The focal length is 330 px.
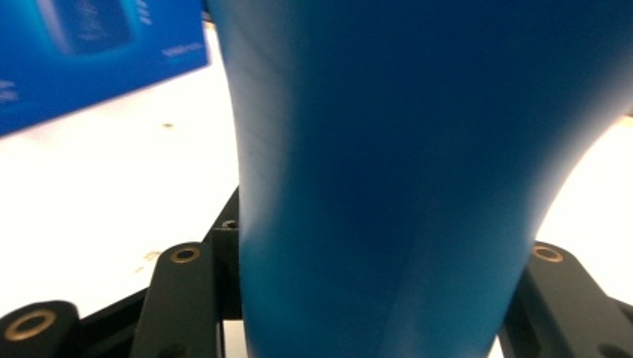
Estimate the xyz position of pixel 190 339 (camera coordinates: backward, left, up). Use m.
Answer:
(-0.053, 0.021, -0.026)

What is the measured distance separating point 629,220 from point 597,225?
25mm

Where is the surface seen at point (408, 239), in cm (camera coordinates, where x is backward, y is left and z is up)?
(-5.1, -1.4, -0.9)

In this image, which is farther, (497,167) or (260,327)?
(260,327)

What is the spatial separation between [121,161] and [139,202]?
5.2 cm

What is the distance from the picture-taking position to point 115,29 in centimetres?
29.4

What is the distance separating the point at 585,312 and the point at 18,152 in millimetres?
330

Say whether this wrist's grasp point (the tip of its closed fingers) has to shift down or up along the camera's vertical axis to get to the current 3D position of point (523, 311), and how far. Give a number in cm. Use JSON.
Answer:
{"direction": "down", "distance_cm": 2.0}

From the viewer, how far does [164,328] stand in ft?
0.179

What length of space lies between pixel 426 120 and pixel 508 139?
12 mm

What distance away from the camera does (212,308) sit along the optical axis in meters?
0.060

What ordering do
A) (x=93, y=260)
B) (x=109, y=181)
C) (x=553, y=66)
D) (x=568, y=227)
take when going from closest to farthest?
(x=553, y=66), (x=93, y=260), (x=568, y=227), (x=109, y=181)

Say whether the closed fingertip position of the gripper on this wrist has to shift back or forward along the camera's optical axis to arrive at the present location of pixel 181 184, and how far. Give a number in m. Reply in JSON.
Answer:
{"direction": "forward", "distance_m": 0.106}

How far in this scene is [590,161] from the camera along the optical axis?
0.255m

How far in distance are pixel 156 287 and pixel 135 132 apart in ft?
0.810

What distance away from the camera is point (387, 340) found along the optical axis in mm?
63

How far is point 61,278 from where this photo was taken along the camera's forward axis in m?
0.159

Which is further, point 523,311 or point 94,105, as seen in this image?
point 94,105

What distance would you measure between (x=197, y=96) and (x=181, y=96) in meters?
0.016

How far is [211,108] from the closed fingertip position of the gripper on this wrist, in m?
0.237

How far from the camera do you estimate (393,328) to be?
0.200 feet

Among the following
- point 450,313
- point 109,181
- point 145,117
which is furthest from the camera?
point 145,117

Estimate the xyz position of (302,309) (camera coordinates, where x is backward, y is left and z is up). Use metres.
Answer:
(-0.063, 0.003, -0.025)

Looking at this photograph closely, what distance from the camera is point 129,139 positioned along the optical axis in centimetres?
26.1

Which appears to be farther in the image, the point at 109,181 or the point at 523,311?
the point at 109,181

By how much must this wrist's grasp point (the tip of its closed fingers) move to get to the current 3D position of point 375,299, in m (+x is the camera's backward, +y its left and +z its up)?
(0.055, -0.002, -0.015)

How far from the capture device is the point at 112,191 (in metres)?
0.211
